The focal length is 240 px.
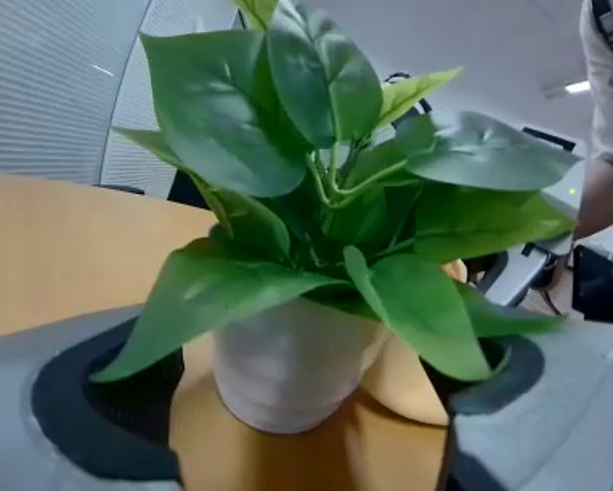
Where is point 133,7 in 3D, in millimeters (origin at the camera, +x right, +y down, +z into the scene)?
(-783, -978, 589)

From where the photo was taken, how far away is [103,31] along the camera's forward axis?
531 millimetres

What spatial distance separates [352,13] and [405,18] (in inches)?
29.30

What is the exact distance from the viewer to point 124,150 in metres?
0.989

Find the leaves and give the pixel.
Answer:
[419, 313]

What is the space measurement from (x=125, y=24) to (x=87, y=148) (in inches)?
22.45

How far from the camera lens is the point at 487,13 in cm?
157.4

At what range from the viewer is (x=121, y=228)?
1.090 ft

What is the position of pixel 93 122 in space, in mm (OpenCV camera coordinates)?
(-899, -453, 727)

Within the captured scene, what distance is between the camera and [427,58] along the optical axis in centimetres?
250.0

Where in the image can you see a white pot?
(291, 363)

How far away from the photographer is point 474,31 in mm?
1879

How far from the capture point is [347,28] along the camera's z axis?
8.124 feet

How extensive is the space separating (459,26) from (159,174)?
12.204 feet

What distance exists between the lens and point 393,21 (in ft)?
7.339
